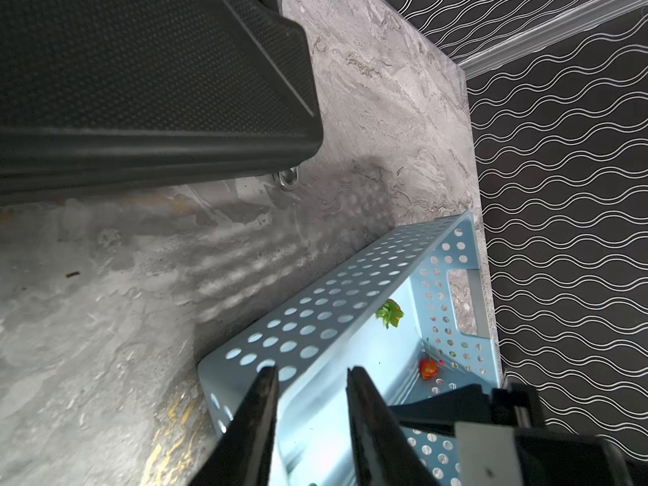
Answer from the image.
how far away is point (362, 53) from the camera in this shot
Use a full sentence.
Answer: Along the camera's viewing axis, point (362, 53) is 31.7 centimetres out.
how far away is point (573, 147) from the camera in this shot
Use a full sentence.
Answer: Along the camera's viewing axis, point (573, 147) is 59.8 centimetres out.
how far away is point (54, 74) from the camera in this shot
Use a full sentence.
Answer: Along the camera's viewing axis, point (54, 74) is 7.1 centimetres out.
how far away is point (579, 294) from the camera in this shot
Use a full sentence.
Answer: Along the camera's viewing axis, point (579, 294) is 62.9 centimetres out.
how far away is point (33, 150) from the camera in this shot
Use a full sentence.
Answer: Along the camera's viewing axis, point (33, 150) is 7.0 centimetres out.
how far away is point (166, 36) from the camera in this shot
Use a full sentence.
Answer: Along the camera's viewing axis, point (166, 36) is 9.3 centimetres out.
